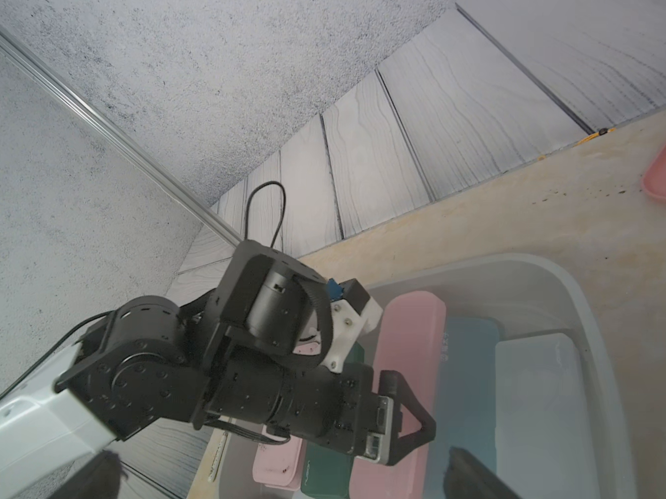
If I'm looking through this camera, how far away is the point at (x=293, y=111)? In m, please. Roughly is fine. The camera is 0.63 m from the point at (x=293, y=111).
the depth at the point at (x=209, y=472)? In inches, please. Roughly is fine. Close to 24 in.
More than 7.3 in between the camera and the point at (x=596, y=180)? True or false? true
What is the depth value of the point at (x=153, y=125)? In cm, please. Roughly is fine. I'd say 71 cm.
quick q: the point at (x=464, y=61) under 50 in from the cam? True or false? true
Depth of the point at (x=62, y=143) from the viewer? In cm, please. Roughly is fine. The point at (x=62, y=143) sits about 65 cm away.
